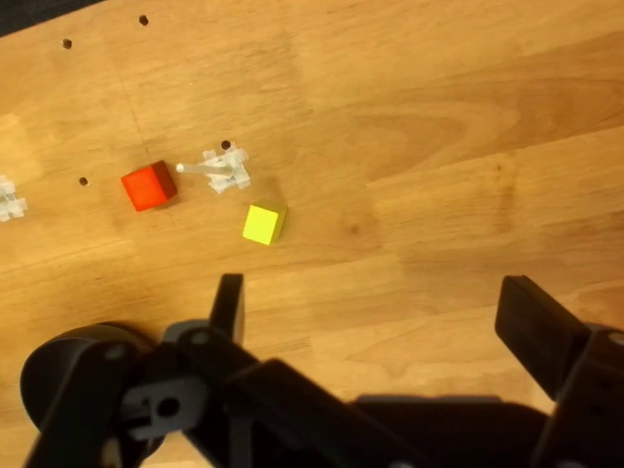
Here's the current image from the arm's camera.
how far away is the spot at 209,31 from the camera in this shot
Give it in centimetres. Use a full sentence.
From where the picture was taken, the spot at 209,31 is about 42.4 cm away.
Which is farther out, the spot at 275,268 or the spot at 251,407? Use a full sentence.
Checking the spot at 275,268 against the spot at 251,407, the farther from the camera turns out to be the spot at 275,268.
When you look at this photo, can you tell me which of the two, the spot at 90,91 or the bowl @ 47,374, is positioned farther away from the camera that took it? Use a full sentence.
Between the spot at 90,91 and the bowl @ 47,374, the object deeper in the scene is the bowl @ 47,374.
